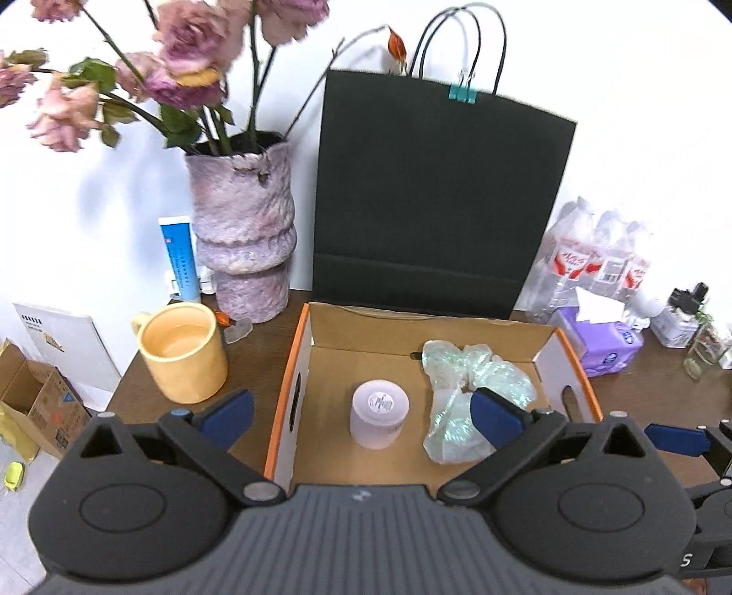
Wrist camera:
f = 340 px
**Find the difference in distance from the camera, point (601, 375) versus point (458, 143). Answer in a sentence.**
The difference in camera distance, point (601, 375) minus point (458, 143), is 5.6 inches.

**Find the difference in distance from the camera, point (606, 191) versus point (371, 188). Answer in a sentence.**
The difference in camera distance, point (606, 191) minus point (371, 188), is 3.3 inches.

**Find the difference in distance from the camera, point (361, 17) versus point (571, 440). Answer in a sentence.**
The difference in camera distance, point (361, 17) minus point (571, 440), is 8.6 inches.

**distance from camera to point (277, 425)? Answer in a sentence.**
The estimated depth of point (277, 425) from the camera is 10.5 inches.

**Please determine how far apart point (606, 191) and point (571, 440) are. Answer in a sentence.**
distance from point (606, 191) to point (571, 440) is roughly 20.0 inches

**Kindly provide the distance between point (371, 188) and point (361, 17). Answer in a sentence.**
The real-world distance between point (371, 188) and point (361, 17) is approximately 9.0 inches.

